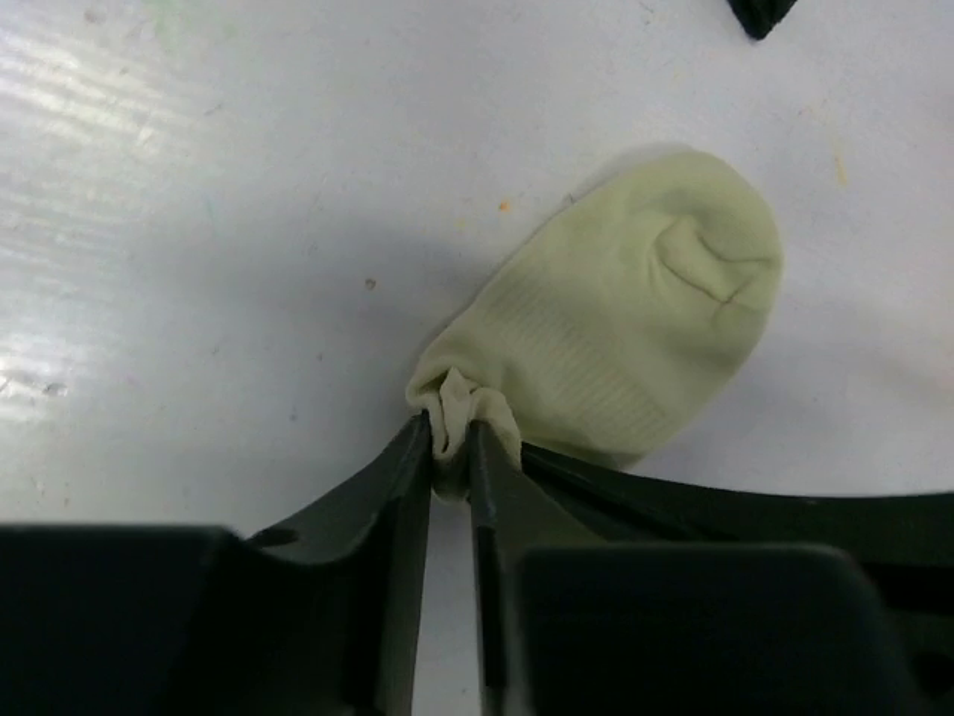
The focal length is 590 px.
* **fingertip-to-cream sock lateral offset:** Right: 5 cm.
* **the cream sock along-axis offset from the fingertips:** 4 cm.
